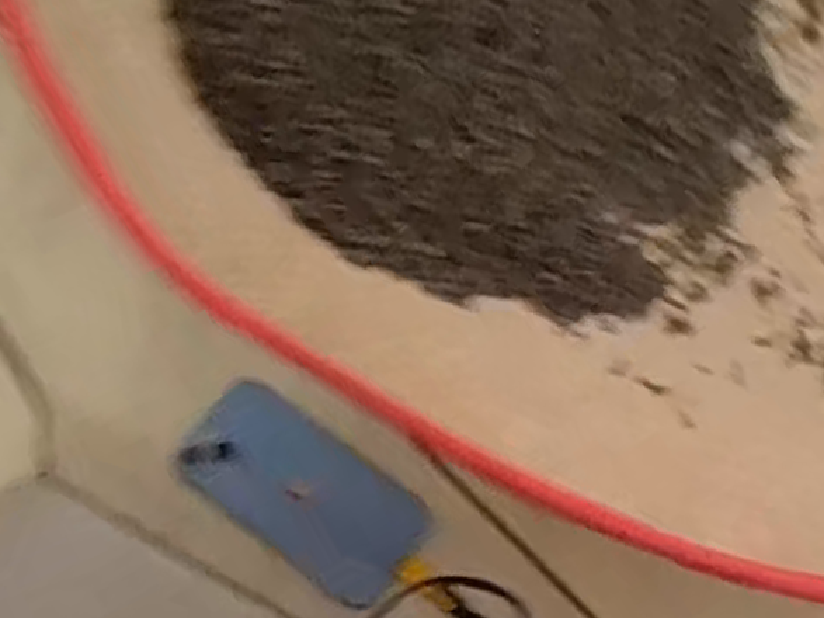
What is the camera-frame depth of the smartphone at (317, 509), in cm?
60.6
